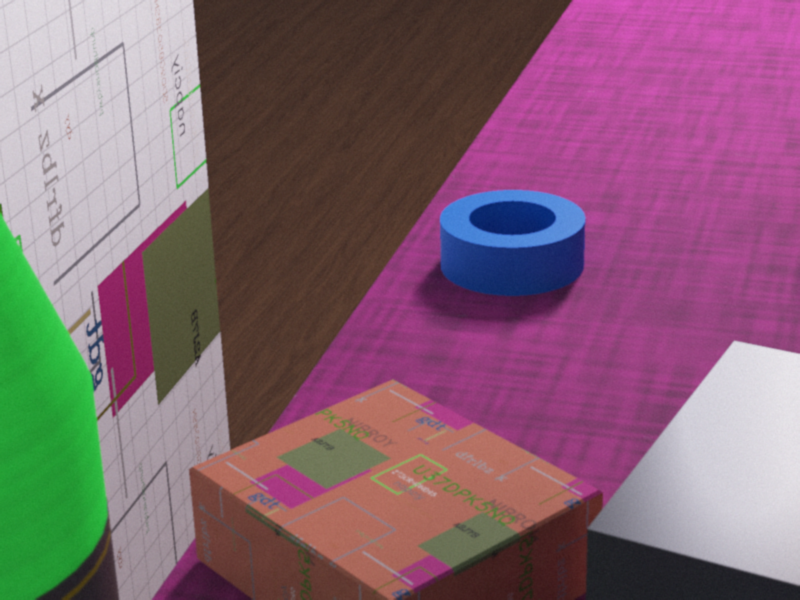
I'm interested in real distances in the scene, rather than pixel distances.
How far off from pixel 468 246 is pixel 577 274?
0.142ft

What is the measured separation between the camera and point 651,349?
57.3 cm

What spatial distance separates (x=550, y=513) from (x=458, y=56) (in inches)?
131.73

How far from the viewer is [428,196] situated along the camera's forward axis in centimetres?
301.7

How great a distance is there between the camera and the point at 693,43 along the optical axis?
0.869 meters

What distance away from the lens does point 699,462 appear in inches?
13.81

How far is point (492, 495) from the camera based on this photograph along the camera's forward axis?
1.440 feet

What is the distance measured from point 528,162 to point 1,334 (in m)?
0.496

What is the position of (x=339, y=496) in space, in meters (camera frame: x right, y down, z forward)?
(-0.016, 0.050, 0.440)

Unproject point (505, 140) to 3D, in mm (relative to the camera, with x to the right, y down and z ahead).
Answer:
(46, -70, 753)

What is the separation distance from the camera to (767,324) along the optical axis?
1.925ft

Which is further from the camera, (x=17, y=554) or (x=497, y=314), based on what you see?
(x=497, y=314)

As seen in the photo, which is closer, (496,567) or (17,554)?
(17,554)

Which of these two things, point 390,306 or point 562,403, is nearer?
point 562,403

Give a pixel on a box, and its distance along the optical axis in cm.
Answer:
(391, 509), 43.4 cm

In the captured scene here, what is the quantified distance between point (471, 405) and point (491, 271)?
0.266 feet

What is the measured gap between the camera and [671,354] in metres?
0.569

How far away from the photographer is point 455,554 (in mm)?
416
